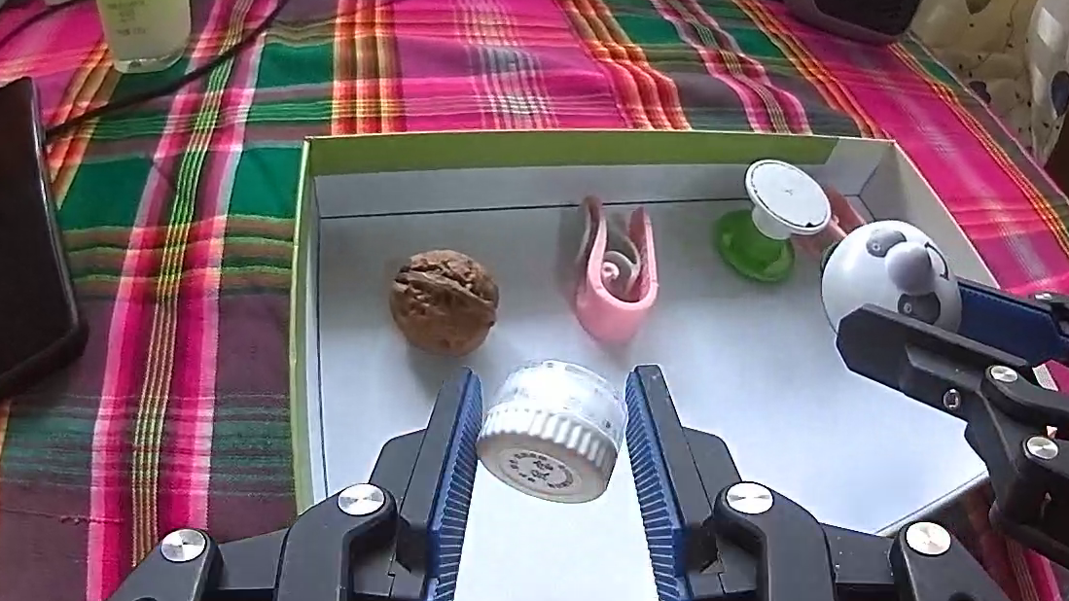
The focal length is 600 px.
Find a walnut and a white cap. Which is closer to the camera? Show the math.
Walnut: pixel (441, 293), depth ≈ 15.6 cm
White cap: pixel (553, 424), depth ≈ 10.2 cm
Comparison: 10.2 < 15.6
Closer: white cap
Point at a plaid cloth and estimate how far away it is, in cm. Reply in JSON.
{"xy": [192, 289], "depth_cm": 16.5}
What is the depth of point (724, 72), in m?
0.317
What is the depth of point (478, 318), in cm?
16.1
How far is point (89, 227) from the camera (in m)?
0.169
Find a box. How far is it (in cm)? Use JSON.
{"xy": [553, 578], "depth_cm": 13.1}
